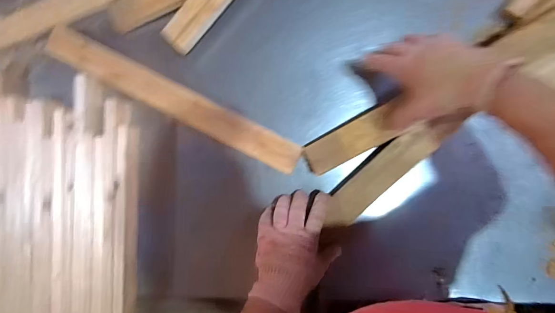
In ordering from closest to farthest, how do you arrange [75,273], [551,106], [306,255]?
[551,106] → [306,255] → [75,273]

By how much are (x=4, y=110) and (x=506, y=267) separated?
0.882 m

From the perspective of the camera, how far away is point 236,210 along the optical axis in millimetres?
583

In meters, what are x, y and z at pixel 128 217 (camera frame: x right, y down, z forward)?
(-0.258, 0.106, 0.557)

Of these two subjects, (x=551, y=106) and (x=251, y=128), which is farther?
(x=251, y=128)

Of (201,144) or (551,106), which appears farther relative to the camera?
(201,144)

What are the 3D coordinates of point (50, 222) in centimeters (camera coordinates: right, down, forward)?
(-39.1, 11.3, 54.6)

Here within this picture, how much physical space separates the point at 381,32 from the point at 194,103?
0.343 meters

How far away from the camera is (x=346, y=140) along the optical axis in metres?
0.515

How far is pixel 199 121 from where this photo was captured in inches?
22.21

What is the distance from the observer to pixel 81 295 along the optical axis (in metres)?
0.540

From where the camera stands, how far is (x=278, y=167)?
548 mm

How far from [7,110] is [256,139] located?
0.439 metres

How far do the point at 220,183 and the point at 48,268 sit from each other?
33.0 cm

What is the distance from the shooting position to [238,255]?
581 millimetres

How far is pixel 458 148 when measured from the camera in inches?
21.23

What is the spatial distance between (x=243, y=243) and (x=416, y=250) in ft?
0.966

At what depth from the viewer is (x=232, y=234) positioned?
0.584m

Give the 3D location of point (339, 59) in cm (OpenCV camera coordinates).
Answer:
(10.8, -17.0, 59.0)

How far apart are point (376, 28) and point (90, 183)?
0.552 meters

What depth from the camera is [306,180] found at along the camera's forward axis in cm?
57.1

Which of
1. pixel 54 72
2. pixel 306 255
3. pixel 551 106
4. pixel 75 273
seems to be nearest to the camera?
pixel 551 106

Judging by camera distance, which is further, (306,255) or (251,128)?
(251,128)
